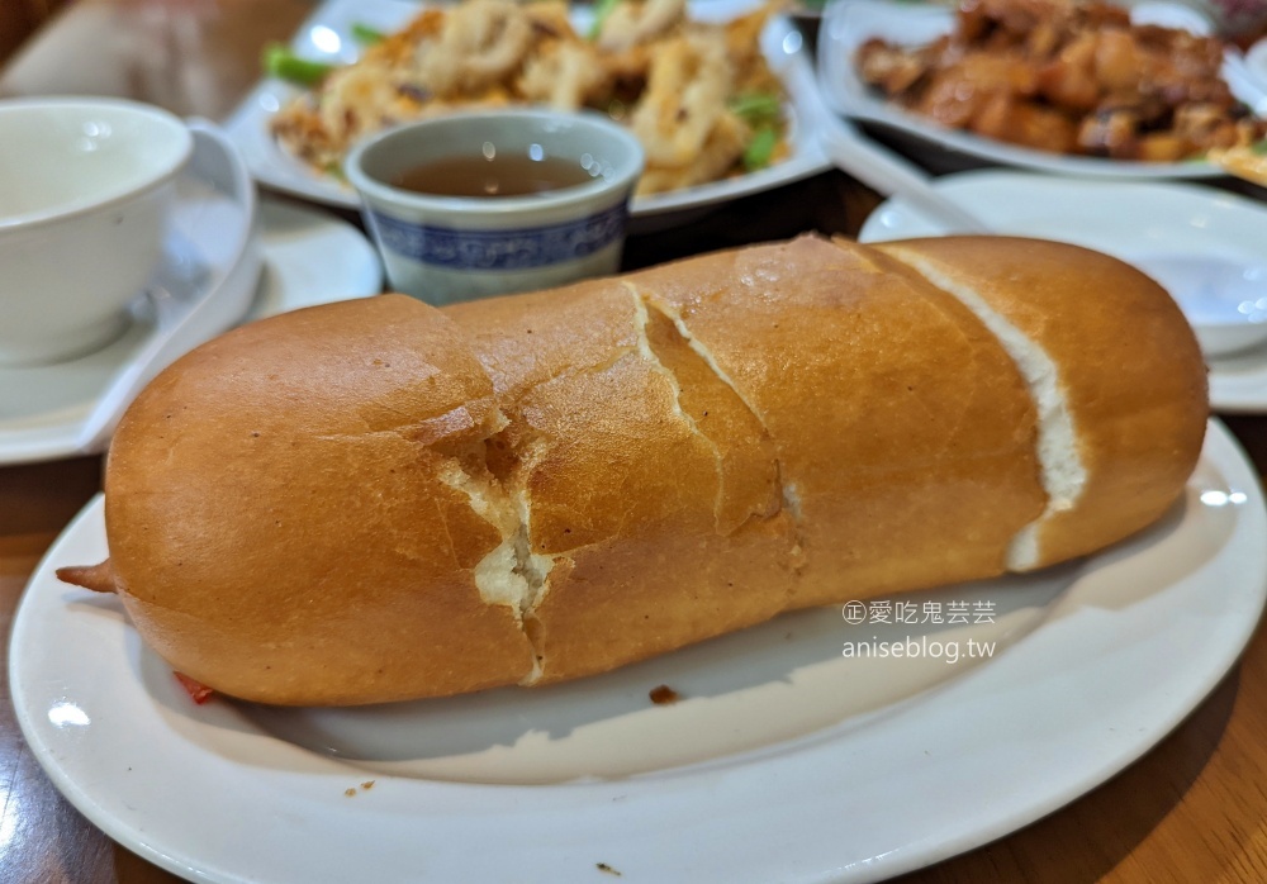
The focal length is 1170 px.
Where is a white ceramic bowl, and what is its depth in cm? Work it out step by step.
Location: (498, 224)
Edge pixels: (366, 217), (632, 189)
Size in the image = sqrt((632 - 366)**2 + (217 - 189)**2) = 267 px
Actual size ~ 8.2 cm
Distance from the camera = focal length * actual size / size in the image = 1170 * 8.2 / 267 = 35.9 cm
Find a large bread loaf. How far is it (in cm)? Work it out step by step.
Location: (634, 459)
Edge pixels: (66, 574), (1201, 370)
Size in the image = sqrt((1201 - 66)**2 + (574 - 370)**2) = 1153 px
Actual size ~ 25.9 cm
Distance from the camera = focal length * actual size / size in the image = 1170 * 25.9 / 1153 = 26.3 cm
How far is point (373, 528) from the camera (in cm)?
24.4
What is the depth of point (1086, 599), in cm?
27.8
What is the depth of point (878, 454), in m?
0.27
